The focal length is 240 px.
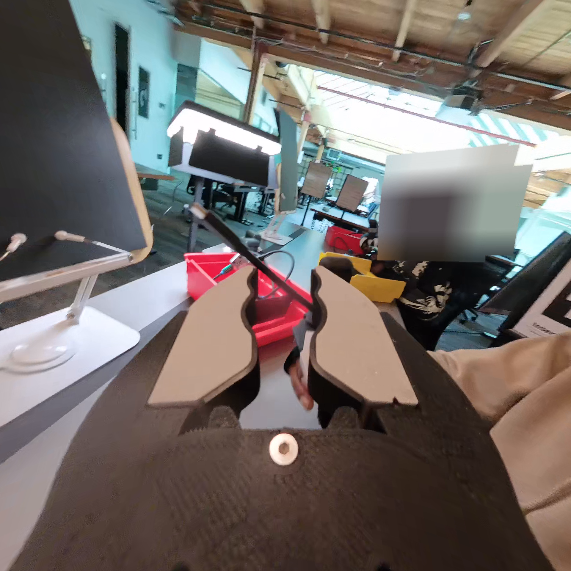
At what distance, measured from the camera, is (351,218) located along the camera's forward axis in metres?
3.321

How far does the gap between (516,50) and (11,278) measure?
5.580 m

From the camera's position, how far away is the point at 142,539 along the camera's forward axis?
0.127 feet

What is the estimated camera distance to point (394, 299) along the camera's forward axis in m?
0.990

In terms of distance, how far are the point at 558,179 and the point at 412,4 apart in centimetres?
475.3

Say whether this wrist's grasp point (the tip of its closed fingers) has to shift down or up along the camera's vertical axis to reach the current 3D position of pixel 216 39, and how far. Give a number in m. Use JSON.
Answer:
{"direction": "up", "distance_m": 4.535}

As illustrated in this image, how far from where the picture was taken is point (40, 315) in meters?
1.309

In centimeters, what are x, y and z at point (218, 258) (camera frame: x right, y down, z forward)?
(-18.8, -7.5, 67.0)

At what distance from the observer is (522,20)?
8.484 ft

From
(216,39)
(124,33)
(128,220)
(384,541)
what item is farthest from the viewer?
(216,39)

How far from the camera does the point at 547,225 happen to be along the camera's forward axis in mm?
4775

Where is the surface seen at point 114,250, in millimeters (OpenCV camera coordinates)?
(-267, -55, 374)

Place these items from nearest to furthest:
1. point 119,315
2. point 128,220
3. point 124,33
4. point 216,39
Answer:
point 128,220, point 119,315, point 124,33, point 216,39

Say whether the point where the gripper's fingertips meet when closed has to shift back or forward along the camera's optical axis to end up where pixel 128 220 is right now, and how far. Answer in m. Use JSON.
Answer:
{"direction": "forward", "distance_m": 0.255}

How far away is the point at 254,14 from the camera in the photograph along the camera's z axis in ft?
12.329

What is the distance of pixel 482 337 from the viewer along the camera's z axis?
2848mm

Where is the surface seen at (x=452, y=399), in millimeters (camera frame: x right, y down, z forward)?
(44, 30, 64)

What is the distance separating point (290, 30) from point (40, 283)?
5.881 m

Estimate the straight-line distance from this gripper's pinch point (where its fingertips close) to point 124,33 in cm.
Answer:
617.2

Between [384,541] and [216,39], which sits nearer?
[384,541]

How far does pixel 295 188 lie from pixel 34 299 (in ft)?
5.383

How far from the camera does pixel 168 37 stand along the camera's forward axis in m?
4.639

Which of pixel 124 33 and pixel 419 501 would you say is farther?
pixel 124 33

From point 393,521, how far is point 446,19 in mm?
5250

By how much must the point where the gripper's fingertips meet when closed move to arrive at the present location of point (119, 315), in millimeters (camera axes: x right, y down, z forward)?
(-341, 71, 350)

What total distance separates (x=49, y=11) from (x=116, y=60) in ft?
18.509
